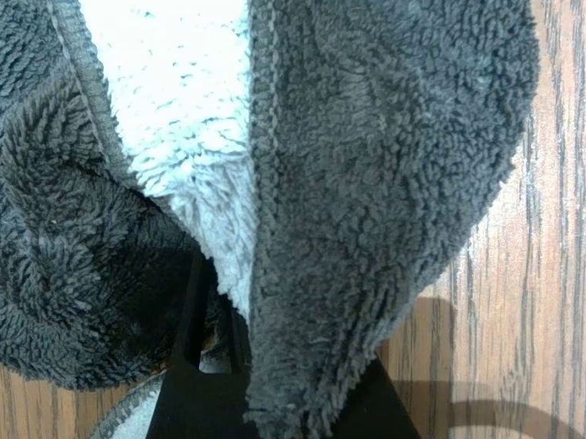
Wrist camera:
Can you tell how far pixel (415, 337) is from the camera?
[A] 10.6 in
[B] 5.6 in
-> B
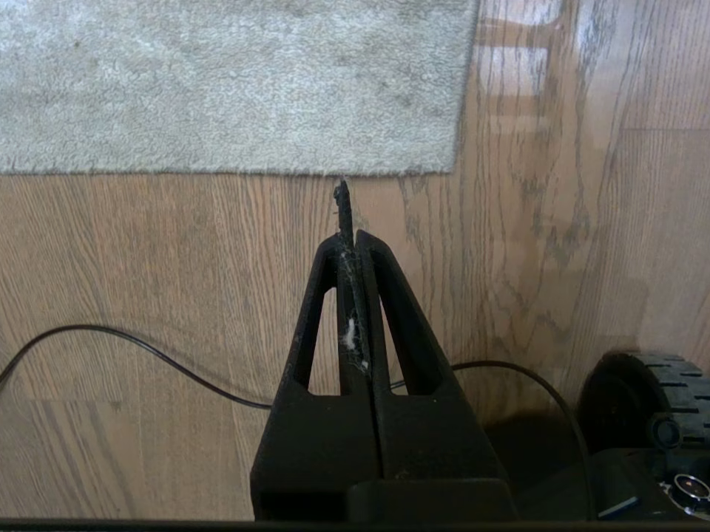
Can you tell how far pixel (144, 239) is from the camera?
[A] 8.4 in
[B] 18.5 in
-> B
